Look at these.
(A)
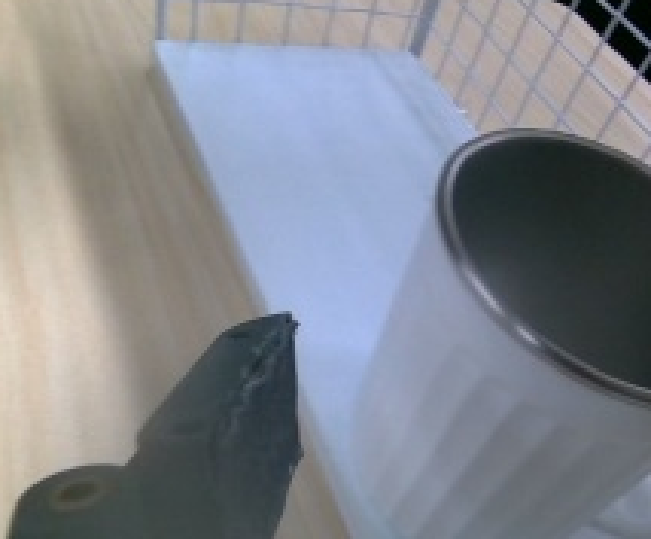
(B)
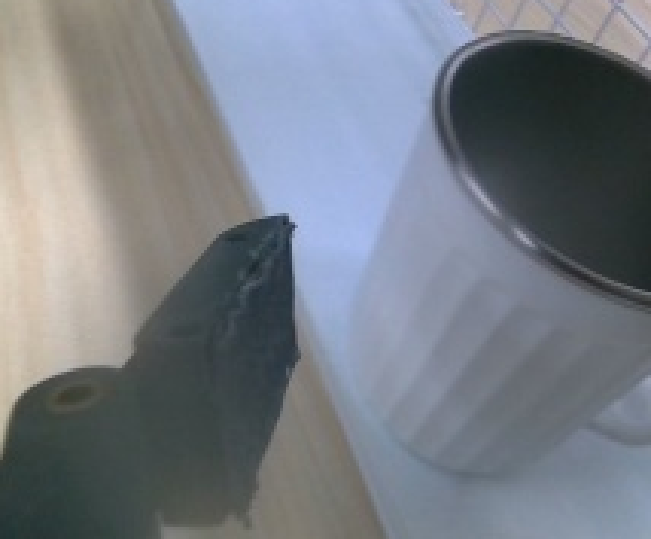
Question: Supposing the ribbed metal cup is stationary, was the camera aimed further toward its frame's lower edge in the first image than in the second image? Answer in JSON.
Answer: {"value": "no"}

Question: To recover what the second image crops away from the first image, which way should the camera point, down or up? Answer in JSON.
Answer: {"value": "up"}

